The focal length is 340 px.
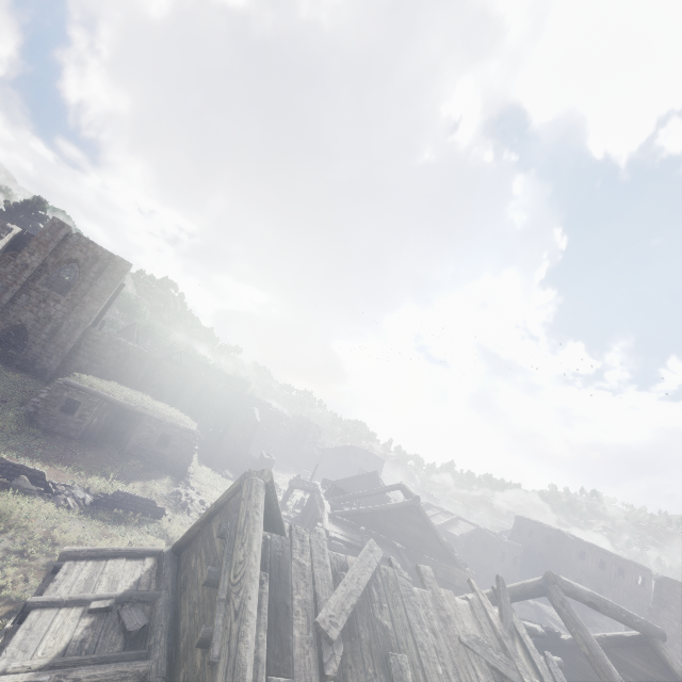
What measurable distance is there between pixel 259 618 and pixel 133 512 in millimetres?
14992

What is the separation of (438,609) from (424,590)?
14.5 inches

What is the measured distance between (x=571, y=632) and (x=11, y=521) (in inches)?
716

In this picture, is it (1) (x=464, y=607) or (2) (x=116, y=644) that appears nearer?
(2) (x=116, y=644)

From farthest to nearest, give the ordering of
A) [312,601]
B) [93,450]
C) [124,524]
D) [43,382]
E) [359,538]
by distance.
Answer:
[43,382] > [93,450] > [359,538] > [124,524] > [312,601]

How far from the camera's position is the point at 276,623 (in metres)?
4.87

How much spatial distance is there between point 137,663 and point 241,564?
98.8 inches

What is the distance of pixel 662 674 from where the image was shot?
33.7 feet

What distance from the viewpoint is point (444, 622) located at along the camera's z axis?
654 cm

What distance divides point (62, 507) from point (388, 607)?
15108mm

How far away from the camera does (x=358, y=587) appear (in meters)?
5.99

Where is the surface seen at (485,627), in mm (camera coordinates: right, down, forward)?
(2974, 5893, 7023)

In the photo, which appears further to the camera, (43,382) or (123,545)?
(43,382)

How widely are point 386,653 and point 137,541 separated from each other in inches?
544

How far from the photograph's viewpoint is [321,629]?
4.98 m

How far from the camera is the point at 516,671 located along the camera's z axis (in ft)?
21.1

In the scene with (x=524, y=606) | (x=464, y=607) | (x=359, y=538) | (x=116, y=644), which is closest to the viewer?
(x=116, y=644)

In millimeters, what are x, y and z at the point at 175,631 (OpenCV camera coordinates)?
(-3069, 5379, 6316)

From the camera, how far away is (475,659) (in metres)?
6.17

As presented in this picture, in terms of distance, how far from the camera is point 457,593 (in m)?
18.7

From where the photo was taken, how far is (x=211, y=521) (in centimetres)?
762

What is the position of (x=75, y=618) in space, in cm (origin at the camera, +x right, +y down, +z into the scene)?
(-498, 520, 638)
